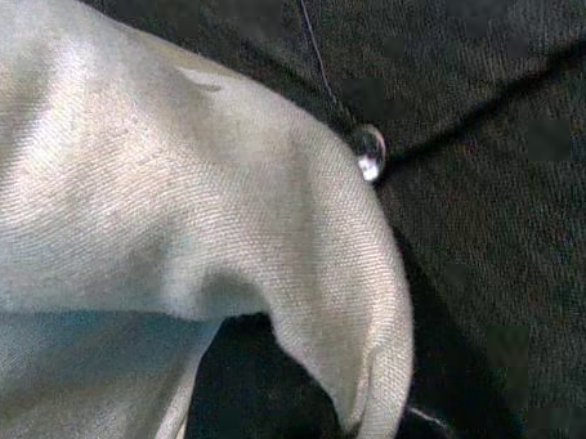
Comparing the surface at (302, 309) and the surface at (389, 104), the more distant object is the surface at (389, 104).
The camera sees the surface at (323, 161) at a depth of 69 millimeters.
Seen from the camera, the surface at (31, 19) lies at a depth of 68 millimeters.
